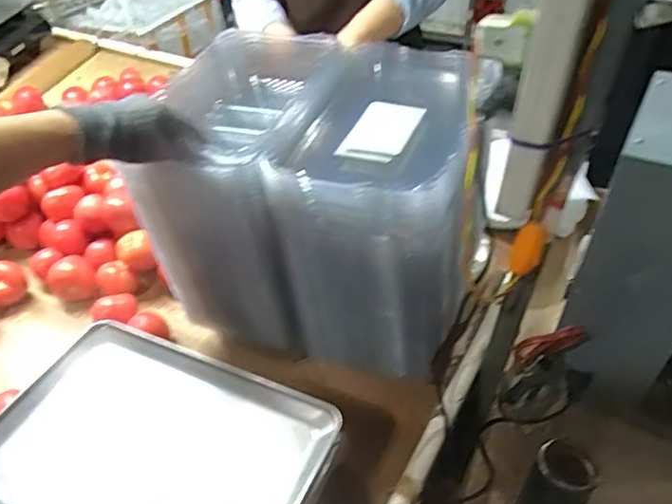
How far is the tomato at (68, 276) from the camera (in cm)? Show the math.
Edges: (44, 278), (95, 278)
Physical size ~ 8.1 cm
Size in pixels = 95 - 44 = 51 px
Focal length ~ 540 px
Depth = focal length * physical size / size in pixels = 540 * 8.1 / 51 = 85.8 cm
